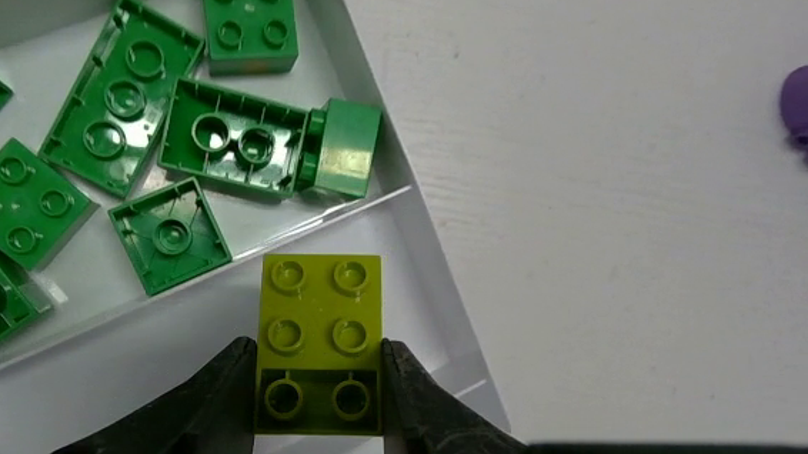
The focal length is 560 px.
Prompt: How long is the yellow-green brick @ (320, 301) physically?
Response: I'd say 4.6 centimeters.

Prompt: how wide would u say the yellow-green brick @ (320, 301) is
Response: I'd estimate 3.1 centimeters.

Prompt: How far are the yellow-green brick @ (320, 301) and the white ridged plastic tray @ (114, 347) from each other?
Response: Somewhere around 10.4 centimeters.

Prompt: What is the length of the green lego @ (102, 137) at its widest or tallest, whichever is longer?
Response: Around 6.3 centimeters, longest side.

